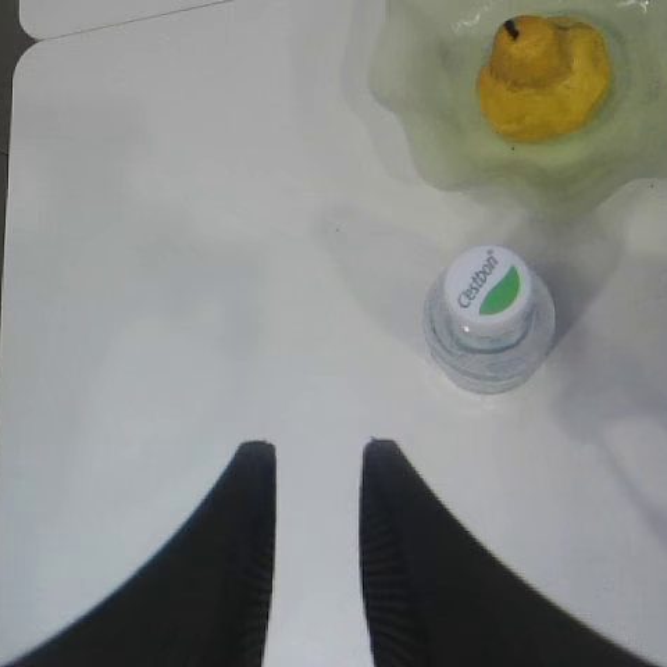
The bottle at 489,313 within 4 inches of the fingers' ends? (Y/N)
N
